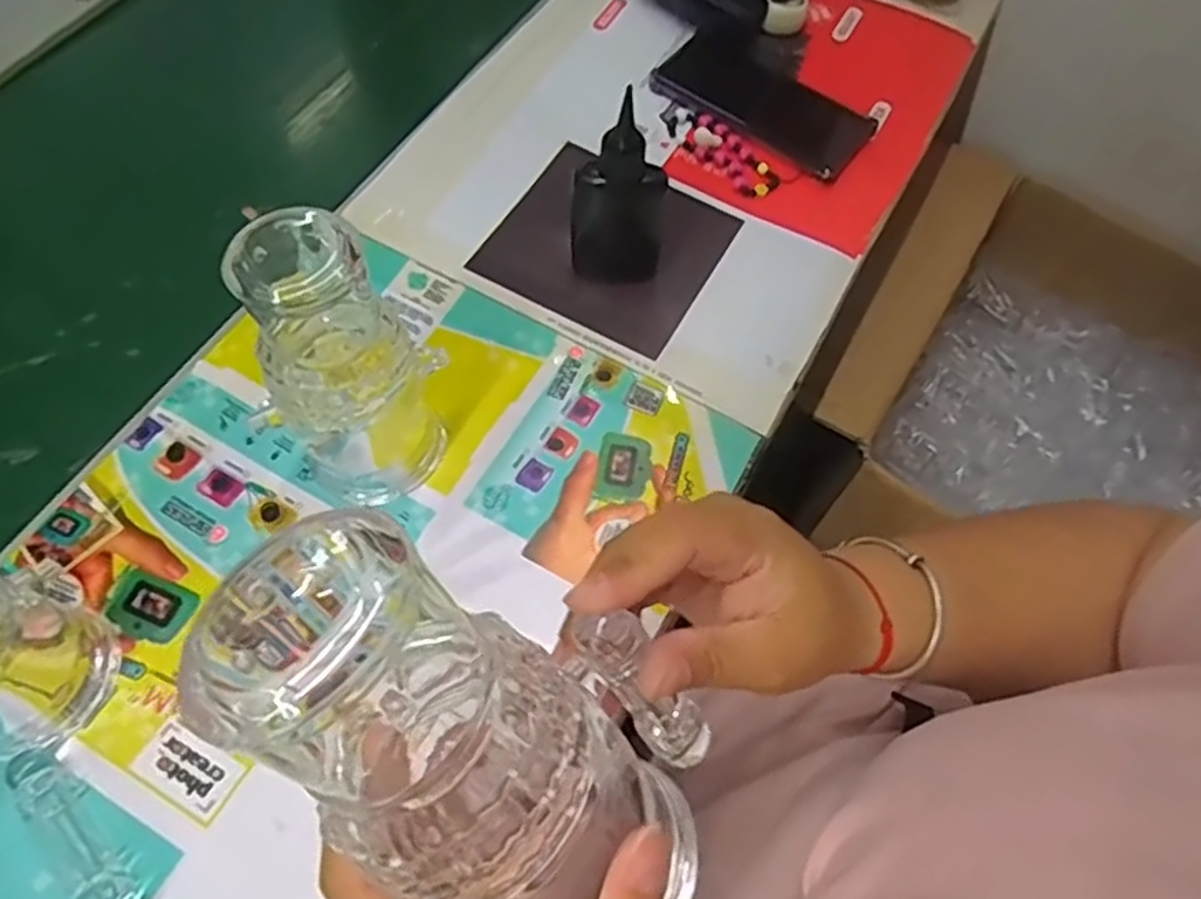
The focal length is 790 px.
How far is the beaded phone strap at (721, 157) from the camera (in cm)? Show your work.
Endpoints: (666, 110), (774, 191)
Physical span ≈ 10.0 cm
Span in pixels = √((774 − 666)² + (191 − 110)²) = 135 px
Distance from the camera = focal length × physical span / span in pixels = 790 × 10.0 / 135 = 58.5 cm
